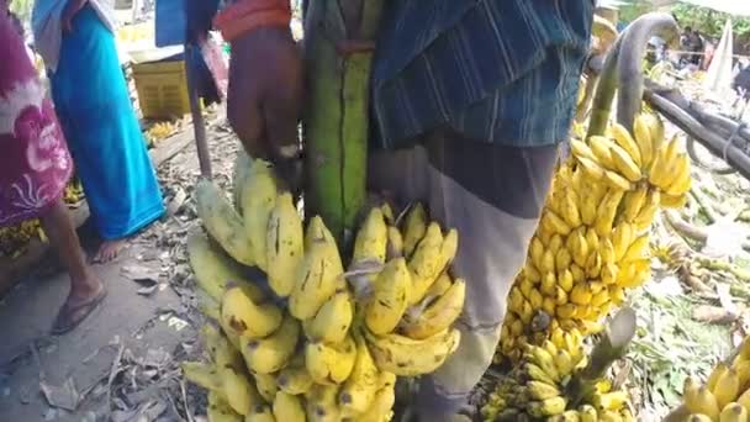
Which is farther from the spot the photo was taken from, the flip flop sandal or the point at x=473, y=32?

the flip flop sandal

Distance of the blue skirt from the lens in metres?

3.49 metres

Which one is closer to the lens, the pile of bananas at x=593, y=232 or the yellow plastic crate, in this image?

the pile of bananas

What's the z-distance of the point at x=337, y=343 from the camera in metres?

1.82 metres

What depth would a depth sensor at the camera report for the point at x=391, y=11 in metres?

1.82 metres

What's the distance from my viewpoint to the point at x=587, y=236 in metres?

2.47 metres

